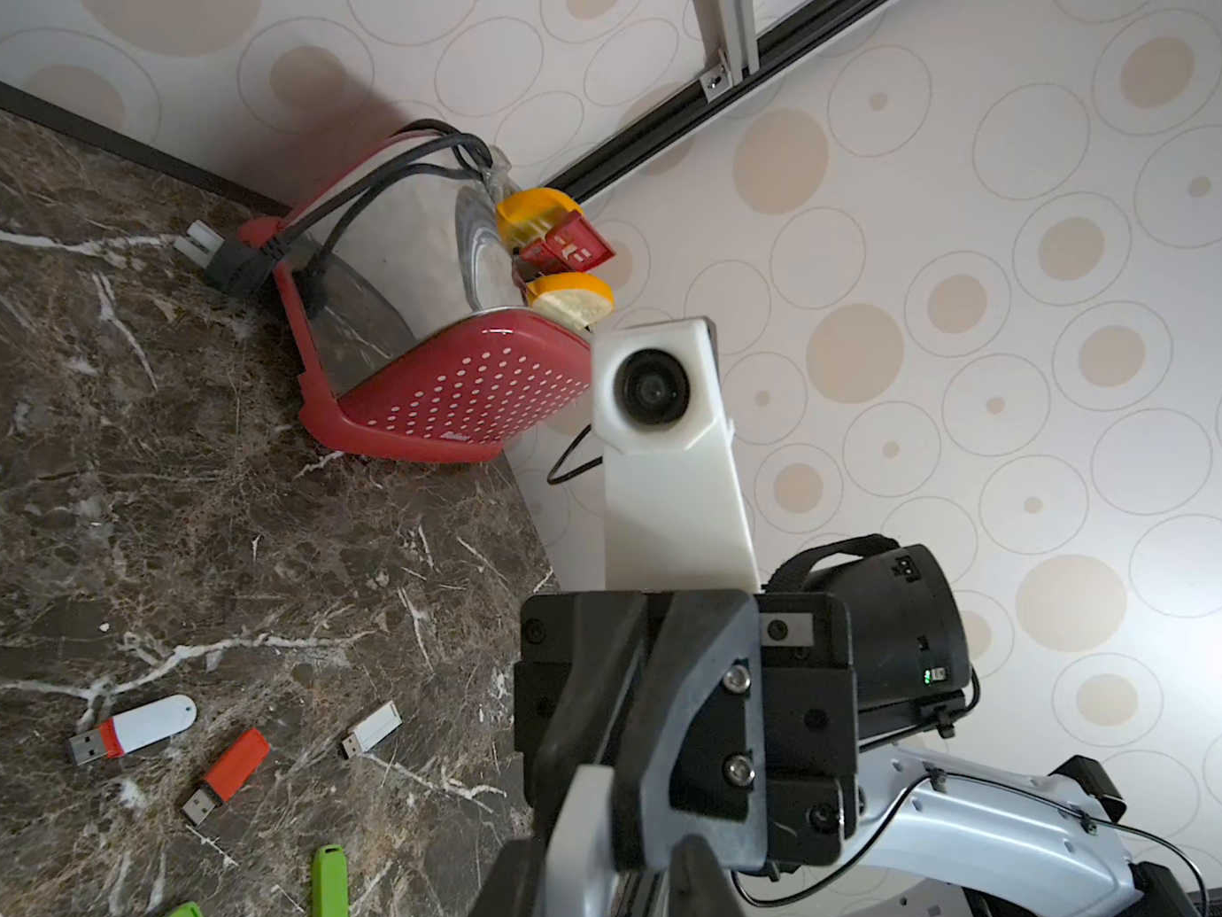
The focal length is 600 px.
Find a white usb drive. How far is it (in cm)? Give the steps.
Pixel: (580, 857)
Endpoints: (545, 855), (612, 855)
Span in the image = 612 - 545 = 67 px
Physical span: about 1.1 cm
Depth = focal length * physical span / span in the image = 600 * 1.1 / 67 = 9.9 cm
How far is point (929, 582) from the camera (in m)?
0.230
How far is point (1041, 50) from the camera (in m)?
0.602
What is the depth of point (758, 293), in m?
0.715
